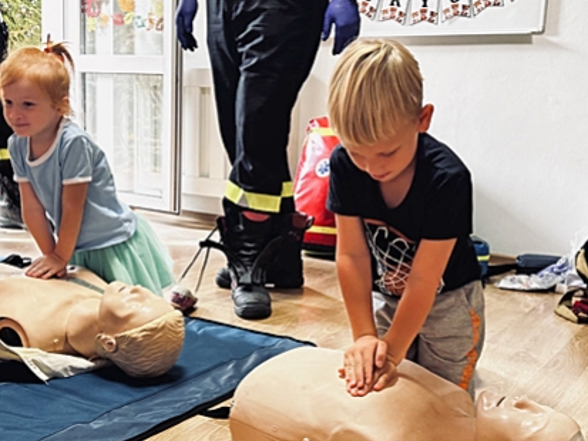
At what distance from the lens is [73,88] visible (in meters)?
3.63

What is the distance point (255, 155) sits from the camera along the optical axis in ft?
6.31

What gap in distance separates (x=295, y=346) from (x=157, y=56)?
6.94 ft

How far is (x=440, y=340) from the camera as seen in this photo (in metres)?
1.20

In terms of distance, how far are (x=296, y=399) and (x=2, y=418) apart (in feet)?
1.54

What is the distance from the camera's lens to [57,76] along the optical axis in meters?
1.61

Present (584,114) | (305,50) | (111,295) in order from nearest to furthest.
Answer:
(111,295) < (305,50) < (584,114)

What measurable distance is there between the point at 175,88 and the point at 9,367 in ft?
6.78

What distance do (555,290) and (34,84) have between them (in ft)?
5.38

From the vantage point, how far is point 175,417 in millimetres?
1181

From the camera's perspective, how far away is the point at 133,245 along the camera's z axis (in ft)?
5.65

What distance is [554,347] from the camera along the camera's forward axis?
167cm

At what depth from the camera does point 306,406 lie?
3.30 feet

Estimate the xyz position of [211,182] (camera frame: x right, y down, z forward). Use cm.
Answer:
(-38, -17, 333)

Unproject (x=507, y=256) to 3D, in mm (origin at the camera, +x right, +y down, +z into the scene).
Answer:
(788, 134, 2665)

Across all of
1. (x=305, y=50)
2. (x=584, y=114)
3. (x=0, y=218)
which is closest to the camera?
(x=305, y=50)

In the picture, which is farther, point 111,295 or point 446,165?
point 111,295

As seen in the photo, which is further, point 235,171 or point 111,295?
point 235,171

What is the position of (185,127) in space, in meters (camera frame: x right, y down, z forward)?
(-0.50, -0.43, 3.38)

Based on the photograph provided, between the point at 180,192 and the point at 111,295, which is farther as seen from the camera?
the point at 180,192

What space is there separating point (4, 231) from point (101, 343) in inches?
74.1

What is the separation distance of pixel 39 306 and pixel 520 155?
6.01ft

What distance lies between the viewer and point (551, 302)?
215 centimetres
